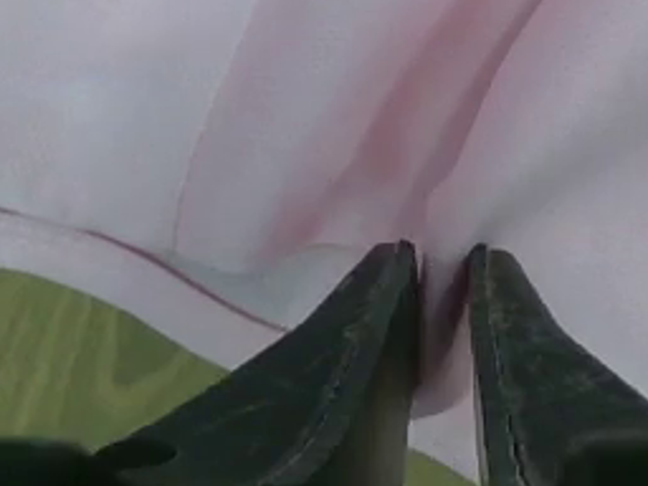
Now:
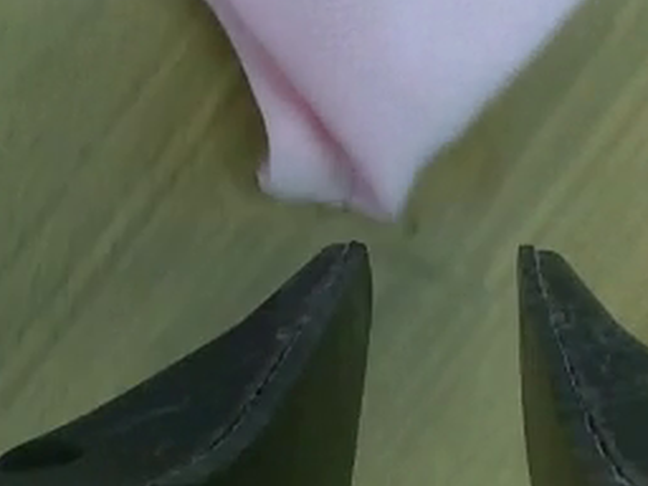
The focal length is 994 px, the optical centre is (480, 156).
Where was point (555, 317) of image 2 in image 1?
on the gripper
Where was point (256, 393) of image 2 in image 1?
on the gripper
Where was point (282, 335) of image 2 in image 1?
on the gripper
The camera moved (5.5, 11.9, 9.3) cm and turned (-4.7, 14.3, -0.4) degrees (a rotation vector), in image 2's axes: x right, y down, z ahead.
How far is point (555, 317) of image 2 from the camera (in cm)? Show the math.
Match in image 1: it moves with the camera, so can't triangulate
Depth by eye ≈ 10.9 cm
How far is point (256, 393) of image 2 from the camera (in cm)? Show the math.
Match in image 1: it moves with the camera, so can't triangulate
Depth by eye ≈ 8.9 cm
